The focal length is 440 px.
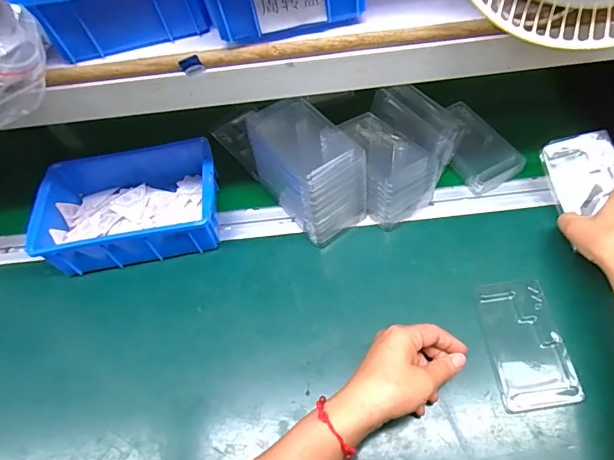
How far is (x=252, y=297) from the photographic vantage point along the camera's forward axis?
1.611ft

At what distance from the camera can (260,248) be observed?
526 millimetres

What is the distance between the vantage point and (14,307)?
1.766ft

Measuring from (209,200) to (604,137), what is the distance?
44.8 cm

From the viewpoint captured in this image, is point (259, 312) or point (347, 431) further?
point (259, 312)

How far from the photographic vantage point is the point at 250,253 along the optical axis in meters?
0.522

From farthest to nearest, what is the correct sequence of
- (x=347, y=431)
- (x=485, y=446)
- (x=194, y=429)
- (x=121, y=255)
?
(x=121, y=255)
(x=194, y=429)
(x=485, y=446)
(x=347, y=431)

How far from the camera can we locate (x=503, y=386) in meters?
0.417

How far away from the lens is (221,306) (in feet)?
1.619

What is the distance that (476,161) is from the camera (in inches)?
21.57

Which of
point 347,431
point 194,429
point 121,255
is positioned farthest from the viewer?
point 121,255

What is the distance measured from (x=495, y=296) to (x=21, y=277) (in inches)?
21.80

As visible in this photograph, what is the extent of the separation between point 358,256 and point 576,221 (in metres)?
0.230

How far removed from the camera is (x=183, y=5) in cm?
35.0

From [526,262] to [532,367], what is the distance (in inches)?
4.47

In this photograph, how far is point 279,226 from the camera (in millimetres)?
543

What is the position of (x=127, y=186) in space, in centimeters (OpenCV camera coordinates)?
(-22.9, -5.6, 58.1)

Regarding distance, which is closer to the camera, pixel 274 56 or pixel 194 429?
pixel 274 56

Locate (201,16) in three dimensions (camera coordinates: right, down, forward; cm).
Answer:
(-8.5, -17.4, 36.4)

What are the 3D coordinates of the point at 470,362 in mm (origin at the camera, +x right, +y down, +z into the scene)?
(165, 134, 434)

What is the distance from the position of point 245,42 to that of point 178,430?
36.9cm

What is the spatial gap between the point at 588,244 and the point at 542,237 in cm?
7.1

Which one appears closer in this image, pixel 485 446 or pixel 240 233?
pixel 485 446
